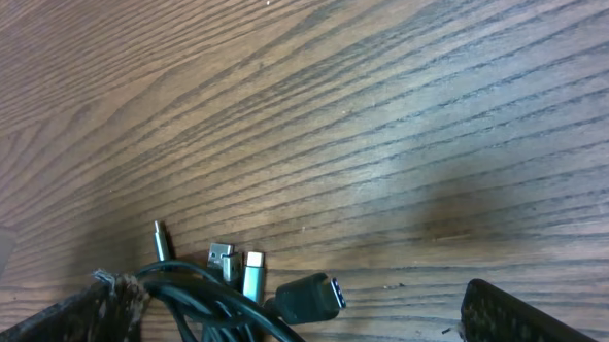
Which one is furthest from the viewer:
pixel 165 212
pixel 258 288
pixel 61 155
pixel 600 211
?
pixel 61 155

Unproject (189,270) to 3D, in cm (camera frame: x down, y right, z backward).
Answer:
(5.6, -6.5, -18.8)

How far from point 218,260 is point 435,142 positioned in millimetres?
123

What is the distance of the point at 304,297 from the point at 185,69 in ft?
0.52

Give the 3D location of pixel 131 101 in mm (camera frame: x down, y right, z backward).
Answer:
(-45, -112, -216)

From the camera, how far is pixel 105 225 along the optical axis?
0.22 m

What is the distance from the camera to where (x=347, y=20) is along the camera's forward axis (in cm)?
16.0

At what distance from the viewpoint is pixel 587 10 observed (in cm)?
12.4

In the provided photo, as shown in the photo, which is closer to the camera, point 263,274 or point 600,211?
point 600,211

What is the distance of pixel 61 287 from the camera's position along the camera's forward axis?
0.24 m

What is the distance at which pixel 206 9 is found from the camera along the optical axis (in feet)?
0.64

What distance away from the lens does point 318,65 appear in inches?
6.52

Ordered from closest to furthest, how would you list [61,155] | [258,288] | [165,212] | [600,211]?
1. [600,211]
2. [258,288]
3. [165,212]
4. [61,155]

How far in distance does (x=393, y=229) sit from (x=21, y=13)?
0.33 m

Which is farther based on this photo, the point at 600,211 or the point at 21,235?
the point at 21,235

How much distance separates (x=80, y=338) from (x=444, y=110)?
0.14 metres

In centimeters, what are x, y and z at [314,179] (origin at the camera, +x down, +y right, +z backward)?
(0.4, 0.5, -16.5)

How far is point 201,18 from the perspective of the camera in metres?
0.20

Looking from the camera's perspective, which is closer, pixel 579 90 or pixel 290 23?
pixel 579 90

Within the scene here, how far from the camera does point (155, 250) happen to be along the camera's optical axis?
0.670ft

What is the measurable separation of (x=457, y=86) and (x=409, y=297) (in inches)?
3.67

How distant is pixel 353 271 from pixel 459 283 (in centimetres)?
4.5

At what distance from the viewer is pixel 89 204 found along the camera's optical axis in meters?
0.23
